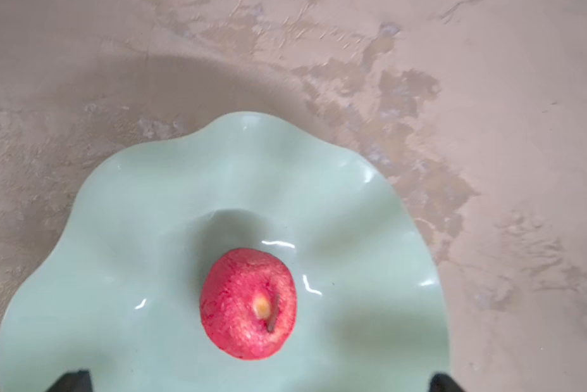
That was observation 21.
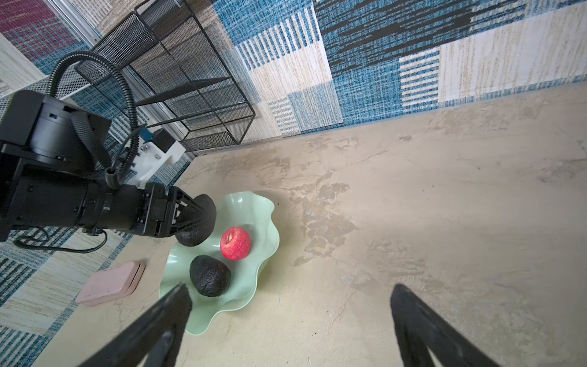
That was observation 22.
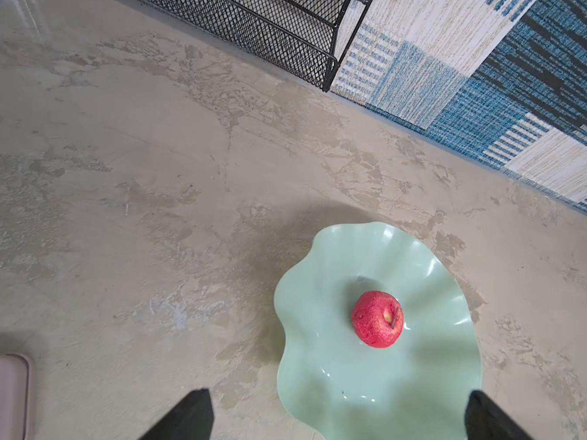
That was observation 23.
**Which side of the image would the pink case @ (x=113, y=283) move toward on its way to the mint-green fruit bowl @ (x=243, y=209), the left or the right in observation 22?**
right

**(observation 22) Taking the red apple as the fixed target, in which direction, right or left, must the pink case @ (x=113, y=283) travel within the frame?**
right

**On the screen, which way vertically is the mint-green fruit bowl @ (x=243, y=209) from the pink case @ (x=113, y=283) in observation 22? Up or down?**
up

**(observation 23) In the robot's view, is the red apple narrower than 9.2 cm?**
Yes.

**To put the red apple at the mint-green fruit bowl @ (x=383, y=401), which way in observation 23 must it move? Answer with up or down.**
down

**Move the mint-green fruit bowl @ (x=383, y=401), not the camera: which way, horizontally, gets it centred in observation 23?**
left

